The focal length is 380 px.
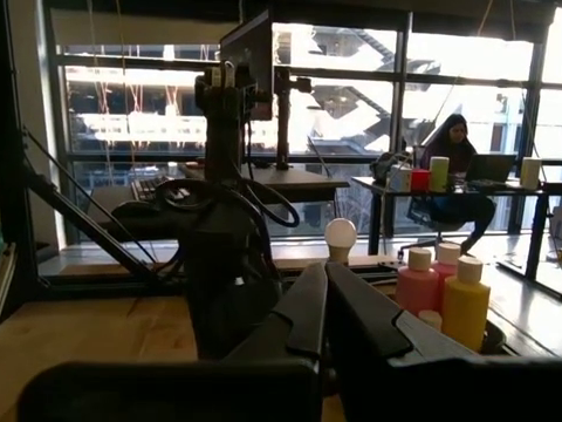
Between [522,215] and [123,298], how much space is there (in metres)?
4.202

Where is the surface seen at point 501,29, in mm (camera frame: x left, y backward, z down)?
(-2143, -3568, -1756)

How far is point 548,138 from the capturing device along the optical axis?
3.934 meters

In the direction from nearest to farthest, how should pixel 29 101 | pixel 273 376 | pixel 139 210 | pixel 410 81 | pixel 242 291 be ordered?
pixel 273 376 → pixel 242 291 → pixel 139 210 → pixel 29 101 → pixel 410 81

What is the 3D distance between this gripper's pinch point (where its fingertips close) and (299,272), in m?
0.704

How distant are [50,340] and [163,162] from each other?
3137 mm

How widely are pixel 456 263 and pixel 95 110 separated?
3622 millimetres

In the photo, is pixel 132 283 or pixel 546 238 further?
pixel 546 238

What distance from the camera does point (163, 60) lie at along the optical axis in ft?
10.989

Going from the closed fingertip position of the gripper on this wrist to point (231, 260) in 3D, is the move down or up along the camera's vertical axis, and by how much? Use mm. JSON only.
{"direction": "down", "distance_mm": 23}

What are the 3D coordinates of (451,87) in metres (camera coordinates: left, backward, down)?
(-1.673, -3.642, -1.212)

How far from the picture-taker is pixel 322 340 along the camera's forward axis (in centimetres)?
6.7

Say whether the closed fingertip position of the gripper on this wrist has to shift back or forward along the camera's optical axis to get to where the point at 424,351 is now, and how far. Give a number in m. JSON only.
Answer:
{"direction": "back", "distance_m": 0.050}

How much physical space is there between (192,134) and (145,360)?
319.0 centimetres

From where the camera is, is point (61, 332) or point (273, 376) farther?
point (61, 332)

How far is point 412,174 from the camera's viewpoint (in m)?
2.294

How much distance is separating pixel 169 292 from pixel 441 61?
12.202 feet

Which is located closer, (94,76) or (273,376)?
(273,376)

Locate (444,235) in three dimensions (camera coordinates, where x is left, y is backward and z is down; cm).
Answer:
(-152.7, -348.0, 22.4)

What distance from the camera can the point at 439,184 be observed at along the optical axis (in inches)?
92.00

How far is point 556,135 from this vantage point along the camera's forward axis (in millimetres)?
3935

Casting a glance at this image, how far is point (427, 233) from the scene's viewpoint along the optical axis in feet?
11.908

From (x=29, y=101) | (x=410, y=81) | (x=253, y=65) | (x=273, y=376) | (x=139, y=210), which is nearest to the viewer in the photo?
(x=273, y=376)

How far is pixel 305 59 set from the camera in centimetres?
346.9

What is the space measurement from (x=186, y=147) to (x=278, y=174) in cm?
232.0

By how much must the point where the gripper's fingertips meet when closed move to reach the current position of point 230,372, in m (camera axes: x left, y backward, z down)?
(0.019, 0.074, -0.004)

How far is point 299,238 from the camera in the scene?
3702mm
